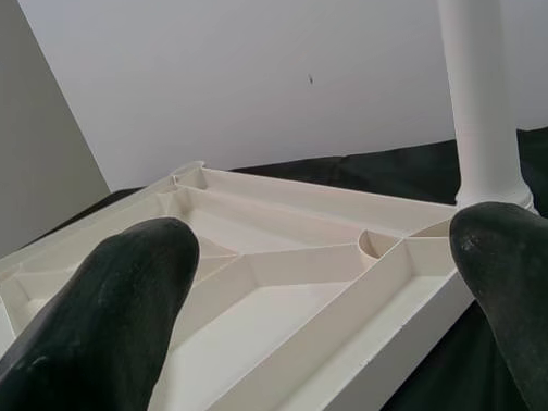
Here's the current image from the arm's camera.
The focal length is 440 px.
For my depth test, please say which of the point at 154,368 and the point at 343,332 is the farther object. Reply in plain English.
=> Comparing the point at 154,368 with the point at 343,332, the object at greater depth is the point at 343,332.
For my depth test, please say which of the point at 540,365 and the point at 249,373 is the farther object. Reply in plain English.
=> Comparing the point at 540,365 with the point at 249,373, the object at greater depth is the point at 249,373.
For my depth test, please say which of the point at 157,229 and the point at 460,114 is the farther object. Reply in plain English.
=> Comparing the point at 157,229 with the point at 460,114, the object at greater depth is the point at 460,114.
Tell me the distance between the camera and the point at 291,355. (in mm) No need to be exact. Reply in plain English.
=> Looking through the camera, the point at 291,355 is about 210 millimeters away.
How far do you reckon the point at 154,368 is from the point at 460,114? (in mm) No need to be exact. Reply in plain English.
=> Going straight from the point at 154,368 to the point at 460,114 covers 247 millimeters.
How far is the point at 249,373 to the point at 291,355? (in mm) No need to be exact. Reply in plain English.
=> The estimated distance from the point at 291,355 to the point at 249,373 is 22 millimeters.
